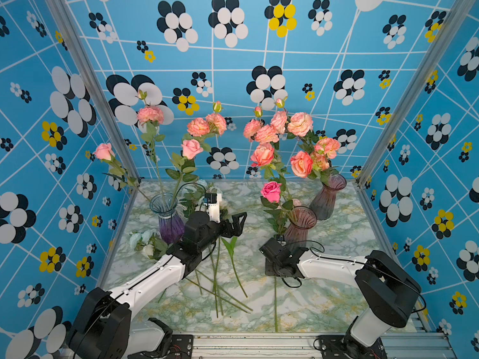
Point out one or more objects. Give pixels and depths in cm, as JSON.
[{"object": "single pink rose stem", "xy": [301, 162], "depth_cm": 68.7}, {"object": "pink peony flower stem", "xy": [280, 121], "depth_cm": 74.7}]
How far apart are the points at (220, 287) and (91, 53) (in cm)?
94.5
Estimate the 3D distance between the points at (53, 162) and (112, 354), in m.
0.586
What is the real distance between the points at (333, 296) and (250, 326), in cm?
32.2
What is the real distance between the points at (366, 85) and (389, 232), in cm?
64.0
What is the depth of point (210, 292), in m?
0.864
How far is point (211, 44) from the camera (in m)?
0.798
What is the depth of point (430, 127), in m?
0.831
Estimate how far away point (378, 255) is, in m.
0.496
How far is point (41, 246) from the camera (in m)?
0.649
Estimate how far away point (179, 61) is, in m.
0.833
